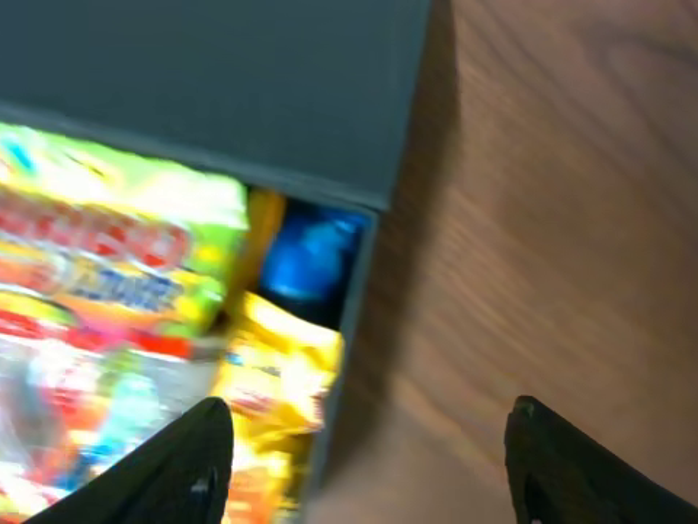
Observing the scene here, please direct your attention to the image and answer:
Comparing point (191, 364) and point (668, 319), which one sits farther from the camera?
point (668, 319)

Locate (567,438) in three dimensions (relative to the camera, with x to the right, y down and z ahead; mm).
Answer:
(36, 29, 75)

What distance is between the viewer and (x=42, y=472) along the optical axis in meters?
0.202

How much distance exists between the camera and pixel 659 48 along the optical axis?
0.874 feet

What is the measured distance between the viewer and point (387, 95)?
0.229 m

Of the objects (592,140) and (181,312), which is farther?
(592,140)

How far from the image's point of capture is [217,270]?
20.4 centimetres

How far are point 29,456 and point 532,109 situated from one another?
0.993ft

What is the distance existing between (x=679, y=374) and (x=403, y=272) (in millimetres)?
181

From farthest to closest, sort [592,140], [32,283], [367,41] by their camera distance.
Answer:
[592,140] > [367,41] > [32,283]

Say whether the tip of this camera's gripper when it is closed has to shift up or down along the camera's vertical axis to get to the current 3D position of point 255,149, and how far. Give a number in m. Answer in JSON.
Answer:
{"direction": "up", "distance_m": 0.083}

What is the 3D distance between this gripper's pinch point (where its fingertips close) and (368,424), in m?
0.199

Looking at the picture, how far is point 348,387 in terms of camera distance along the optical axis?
28.2cm

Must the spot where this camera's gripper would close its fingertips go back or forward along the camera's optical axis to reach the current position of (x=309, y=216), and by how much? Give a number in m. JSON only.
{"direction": "forward", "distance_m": 0.127}

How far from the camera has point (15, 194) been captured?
0.655 feet

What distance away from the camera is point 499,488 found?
0.285 m

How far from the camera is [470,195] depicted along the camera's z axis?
0.273 metres

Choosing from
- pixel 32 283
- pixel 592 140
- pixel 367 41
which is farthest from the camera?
pixel 592 140

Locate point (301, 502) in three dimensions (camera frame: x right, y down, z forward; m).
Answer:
(-0.022, 0.113, 0.223)

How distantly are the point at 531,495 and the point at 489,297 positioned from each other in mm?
204

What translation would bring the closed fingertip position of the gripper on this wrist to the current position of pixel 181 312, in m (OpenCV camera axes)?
(-0.074, -0.013, 0.109)

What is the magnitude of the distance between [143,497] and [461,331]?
0.774 feet

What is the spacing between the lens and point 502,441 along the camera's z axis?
0.283m

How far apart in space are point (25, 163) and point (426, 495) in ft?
0.895

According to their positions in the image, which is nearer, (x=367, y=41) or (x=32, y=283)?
(x=32, y=283)

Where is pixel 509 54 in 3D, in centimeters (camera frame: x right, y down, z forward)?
(9.3, -11.9, 26.7)

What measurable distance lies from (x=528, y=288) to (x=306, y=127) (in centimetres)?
16.1
